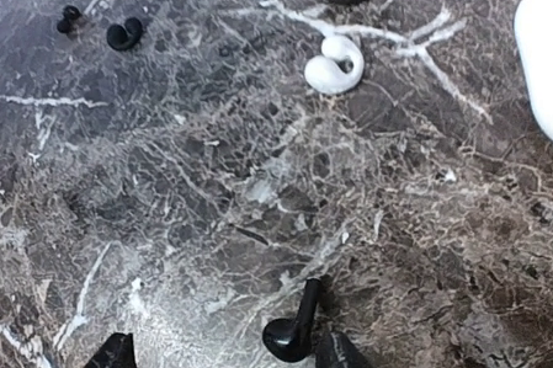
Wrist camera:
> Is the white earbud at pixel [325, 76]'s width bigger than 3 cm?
No
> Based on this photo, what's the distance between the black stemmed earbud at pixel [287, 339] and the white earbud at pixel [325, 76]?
10.3 cm
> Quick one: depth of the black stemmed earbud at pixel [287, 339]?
13.0 cm
